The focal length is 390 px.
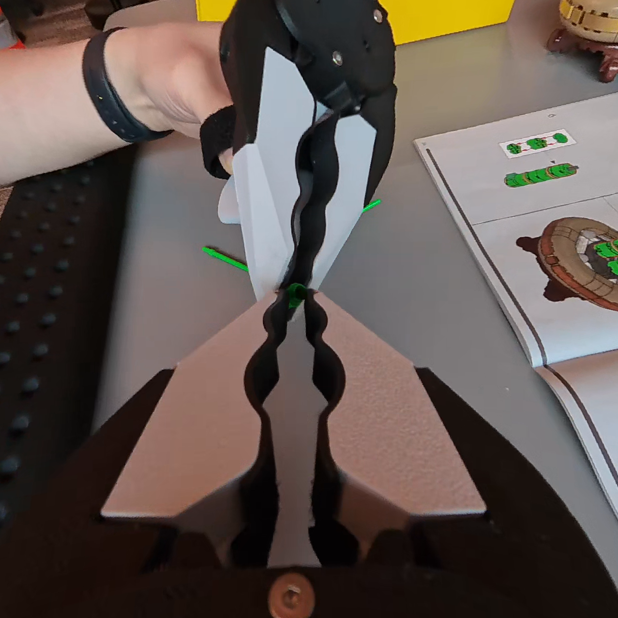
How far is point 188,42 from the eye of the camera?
0.654 ft

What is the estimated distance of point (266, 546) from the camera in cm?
16.9

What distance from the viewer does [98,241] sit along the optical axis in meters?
0.27

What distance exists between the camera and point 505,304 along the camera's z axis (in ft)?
0.72

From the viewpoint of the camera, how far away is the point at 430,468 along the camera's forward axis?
0.07 m

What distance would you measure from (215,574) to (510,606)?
0.04 m

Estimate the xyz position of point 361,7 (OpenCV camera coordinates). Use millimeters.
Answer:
(23, -137, 186)

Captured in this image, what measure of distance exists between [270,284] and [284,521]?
109 mm

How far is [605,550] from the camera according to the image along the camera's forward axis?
15.5 centimetres

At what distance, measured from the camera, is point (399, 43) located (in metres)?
0.39

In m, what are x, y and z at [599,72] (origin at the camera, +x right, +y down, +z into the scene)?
(0.227, -0.184, 0.323)

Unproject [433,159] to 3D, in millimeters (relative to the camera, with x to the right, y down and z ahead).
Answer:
(90, -108, 294)

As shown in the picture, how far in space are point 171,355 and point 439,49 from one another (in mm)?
366

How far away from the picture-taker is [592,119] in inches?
11.65

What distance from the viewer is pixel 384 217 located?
0.27 meters

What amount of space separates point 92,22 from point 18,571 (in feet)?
10.35

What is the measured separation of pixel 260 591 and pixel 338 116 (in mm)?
177

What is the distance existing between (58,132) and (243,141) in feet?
0.68
